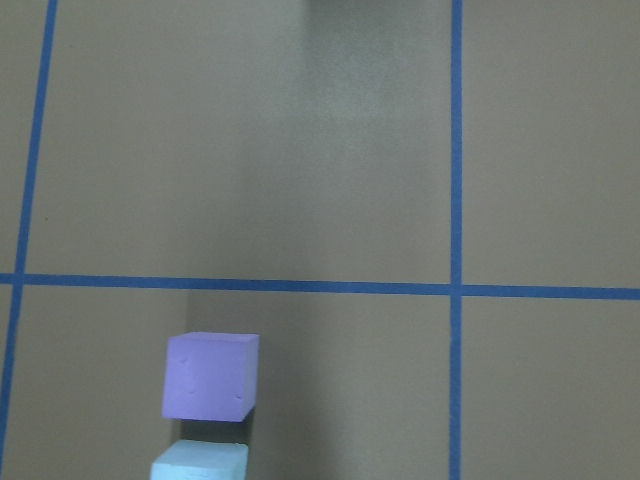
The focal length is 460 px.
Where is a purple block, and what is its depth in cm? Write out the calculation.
Pixel: (212, 367)
Endpoints: (166, 374), (256, 378)
Span in pixels = sqrt((256 - 166)^2 + (378 - 374)^2) = 90 px
Real span: about 7.3 cm
Depth = focal length * real span / span in pixels = 460 * 7.3 / 90 = 37.3 cm
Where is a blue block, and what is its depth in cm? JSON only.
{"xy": [190, 459], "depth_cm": 35.8}
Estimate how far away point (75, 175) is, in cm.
44.0
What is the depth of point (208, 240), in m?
0.428
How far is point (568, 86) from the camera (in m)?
0.433
